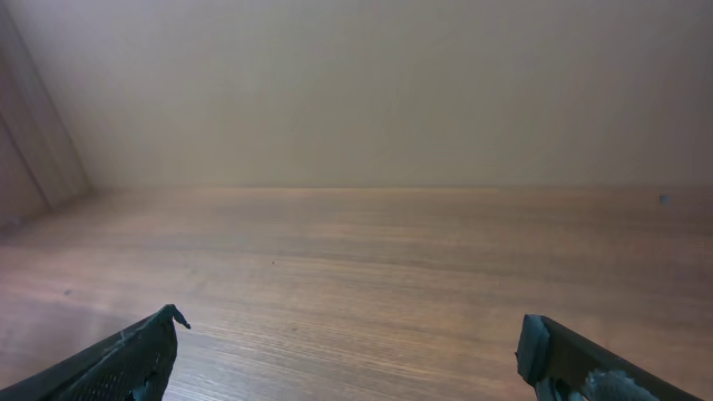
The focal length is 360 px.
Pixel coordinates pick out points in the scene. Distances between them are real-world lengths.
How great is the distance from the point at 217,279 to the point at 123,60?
0.571m

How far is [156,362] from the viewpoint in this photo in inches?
3.34

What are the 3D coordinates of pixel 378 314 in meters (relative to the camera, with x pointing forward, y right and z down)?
(0.371, 0.026, 0.118)

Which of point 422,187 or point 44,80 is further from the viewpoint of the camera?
point 44,80

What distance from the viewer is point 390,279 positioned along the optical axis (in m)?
0.421

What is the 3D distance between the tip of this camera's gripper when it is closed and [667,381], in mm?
302

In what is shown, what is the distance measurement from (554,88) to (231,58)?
0.542 metres

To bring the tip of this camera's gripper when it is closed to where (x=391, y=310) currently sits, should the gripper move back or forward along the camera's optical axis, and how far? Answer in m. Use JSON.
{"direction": "forward", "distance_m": 0.280}

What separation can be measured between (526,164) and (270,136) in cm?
46.3

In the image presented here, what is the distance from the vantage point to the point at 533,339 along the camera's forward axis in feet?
0.299

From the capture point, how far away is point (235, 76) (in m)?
0.677

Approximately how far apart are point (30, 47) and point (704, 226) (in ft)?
4.207

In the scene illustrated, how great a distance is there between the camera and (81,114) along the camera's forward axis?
0.867 meters

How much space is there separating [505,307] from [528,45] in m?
0.363

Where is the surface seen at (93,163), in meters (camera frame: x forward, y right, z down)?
(0.933, -0.677, -0.095)

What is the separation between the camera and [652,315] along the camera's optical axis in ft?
1.037

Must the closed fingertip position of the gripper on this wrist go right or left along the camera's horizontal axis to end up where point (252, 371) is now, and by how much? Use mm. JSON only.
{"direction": "left", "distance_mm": 92}

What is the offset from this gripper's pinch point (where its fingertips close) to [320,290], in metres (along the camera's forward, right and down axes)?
(0.329, -0.038, 0.071)

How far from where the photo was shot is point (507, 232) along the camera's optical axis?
0.471 m

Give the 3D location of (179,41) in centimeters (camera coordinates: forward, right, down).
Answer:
(68.4, -33.0, -30.1)

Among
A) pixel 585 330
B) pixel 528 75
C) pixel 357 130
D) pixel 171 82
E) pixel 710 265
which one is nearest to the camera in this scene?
pixel 585 330

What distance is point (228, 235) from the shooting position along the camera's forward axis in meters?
0.588

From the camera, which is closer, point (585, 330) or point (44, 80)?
point (585, 330)

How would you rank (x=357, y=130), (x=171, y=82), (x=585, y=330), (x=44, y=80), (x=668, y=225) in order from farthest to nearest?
1. (x=44, y=80)
2. (x=171, y=82)
3. (x=357, y=130)
4. (x=668, y=225)
5. (x=585, y=330)

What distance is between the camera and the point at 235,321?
1.298ft

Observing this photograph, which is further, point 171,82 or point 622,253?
point 171,82

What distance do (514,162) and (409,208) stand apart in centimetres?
18.2
